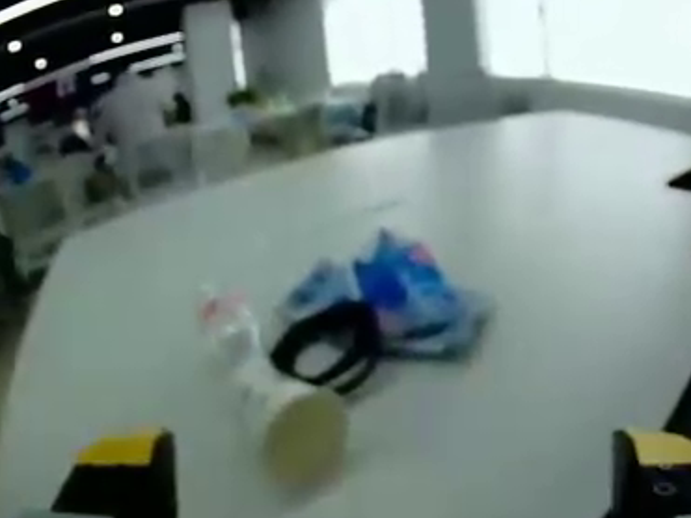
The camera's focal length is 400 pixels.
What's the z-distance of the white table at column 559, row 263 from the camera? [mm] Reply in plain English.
The camera is separated from the white table at column 559, row 263 by 458 millimetres.
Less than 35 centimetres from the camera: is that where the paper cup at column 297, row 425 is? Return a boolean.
true
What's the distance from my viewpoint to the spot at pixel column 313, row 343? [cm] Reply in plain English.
The distance between the lens and the spot at pixel column 313, row 343 is 38.9 centimetres.
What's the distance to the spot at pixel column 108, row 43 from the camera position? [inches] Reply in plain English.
The estimated depth of the spot at pixel column 108, row 43 from the camera is 182.7 inches.
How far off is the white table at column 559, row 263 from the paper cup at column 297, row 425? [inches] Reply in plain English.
The vector from the paper cup at column 297, row 425 to the white table at column 559, row 263 has a length of 15.5 inches.
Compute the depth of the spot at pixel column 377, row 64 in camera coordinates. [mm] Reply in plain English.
In this image, the depth of the spot at pixel column 377, row 64 is roughly 3903 millimetres.
